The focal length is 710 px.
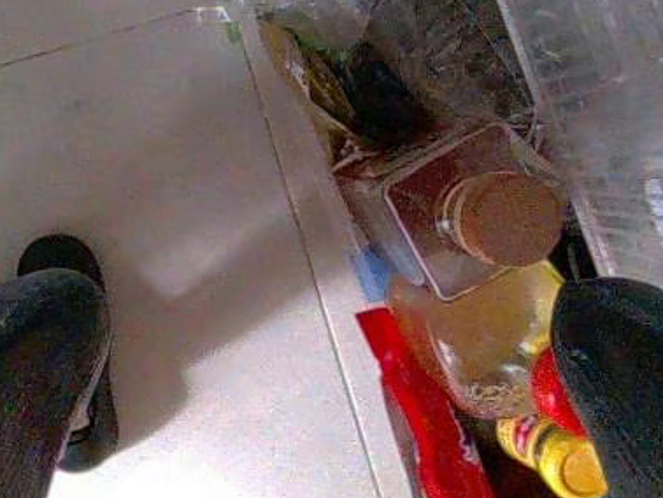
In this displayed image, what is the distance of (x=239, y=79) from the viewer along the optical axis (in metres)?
0.616

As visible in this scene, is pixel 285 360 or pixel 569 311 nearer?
pixel 569 311

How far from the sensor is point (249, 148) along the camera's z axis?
0.626 meters

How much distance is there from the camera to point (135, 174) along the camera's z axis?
616 millimetres

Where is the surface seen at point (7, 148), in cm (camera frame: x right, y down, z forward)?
(-28.0, -8.7, 59.2)

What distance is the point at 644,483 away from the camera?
0.084 metres

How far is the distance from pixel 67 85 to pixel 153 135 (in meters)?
0.084

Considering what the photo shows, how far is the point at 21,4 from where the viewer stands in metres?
0.566

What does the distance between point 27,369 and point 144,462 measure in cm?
61.5

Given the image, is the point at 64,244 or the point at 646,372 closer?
the point at 646,372

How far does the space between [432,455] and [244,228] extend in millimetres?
295

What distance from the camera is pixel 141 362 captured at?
0.635m

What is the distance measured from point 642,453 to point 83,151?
59.0 cm

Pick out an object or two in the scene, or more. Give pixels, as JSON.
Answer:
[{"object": "cork-topped square bottle", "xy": [472, 221]}, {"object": "oil bottle", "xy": [479, 337]}]

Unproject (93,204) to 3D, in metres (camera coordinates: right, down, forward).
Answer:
(-0.210, -0.039, 0.614)

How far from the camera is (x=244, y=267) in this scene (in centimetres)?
63.9

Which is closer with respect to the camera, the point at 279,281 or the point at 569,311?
the point at 569,311

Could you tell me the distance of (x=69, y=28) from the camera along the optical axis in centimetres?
57.8
